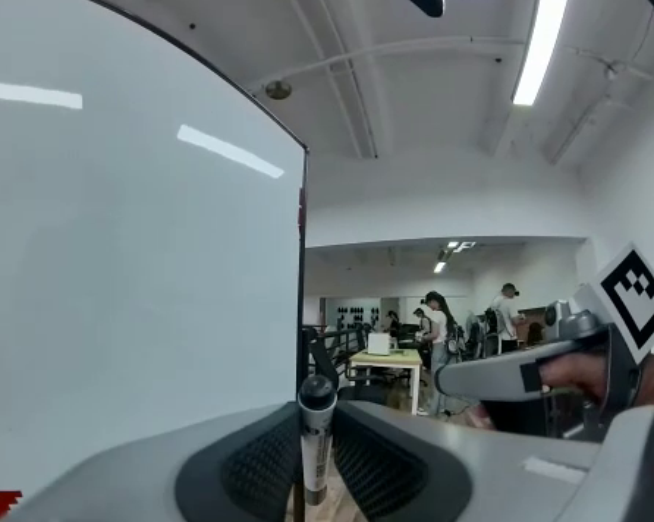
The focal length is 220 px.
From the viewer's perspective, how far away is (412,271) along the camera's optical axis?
4.513 m

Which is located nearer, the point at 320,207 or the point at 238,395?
the point at 238,395

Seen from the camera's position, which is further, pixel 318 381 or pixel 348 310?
pixel 348 310

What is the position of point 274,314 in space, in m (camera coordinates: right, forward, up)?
(-0.119, 0.485, -0.121)

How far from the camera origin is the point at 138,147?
0.868 ft

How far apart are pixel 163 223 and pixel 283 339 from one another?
1.160ft

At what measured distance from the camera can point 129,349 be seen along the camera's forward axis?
0.726 ft

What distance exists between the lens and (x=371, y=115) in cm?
228.4

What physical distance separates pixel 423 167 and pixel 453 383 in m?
3.060

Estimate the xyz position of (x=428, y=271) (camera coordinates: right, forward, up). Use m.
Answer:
(2.151, 4.471, -0.193)

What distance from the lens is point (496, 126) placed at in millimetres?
2021

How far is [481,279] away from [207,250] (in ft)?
17.065

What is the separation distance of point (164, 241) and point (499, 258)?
5.519 m

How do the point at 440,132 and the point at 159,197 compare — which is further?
the point at 440,132

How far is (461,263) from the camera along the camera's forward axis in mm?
4382

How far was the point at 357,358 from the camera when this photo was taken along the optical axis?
2338 mm

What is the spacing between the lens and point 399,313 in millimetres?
4168
